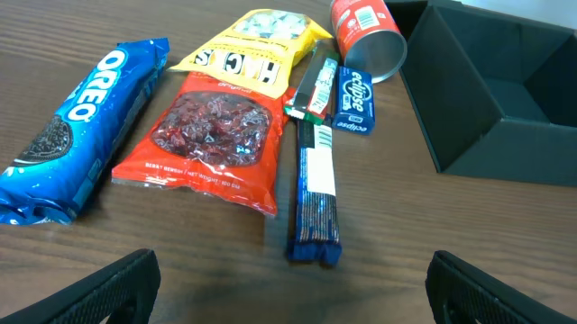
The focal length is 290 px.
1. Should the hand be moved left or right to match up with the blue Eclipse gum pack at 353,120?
right
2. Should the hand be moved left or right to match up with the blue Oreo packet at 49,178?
left
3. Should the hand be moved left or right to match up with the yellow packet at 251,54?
left
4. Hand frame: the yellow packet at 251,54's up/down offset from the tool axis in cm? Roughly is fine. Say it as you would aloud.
four centimetres up
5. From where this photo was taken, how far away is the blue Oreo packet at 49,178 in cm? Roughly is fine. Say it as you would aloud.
seventeen centimetres
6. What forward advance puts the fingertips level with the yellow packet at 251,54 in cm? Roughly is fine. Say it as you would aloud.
twenty-three centimetres
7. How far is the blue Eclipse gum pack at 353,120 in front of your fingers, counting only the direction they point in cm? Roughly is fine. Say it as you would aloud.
twenty centimetres
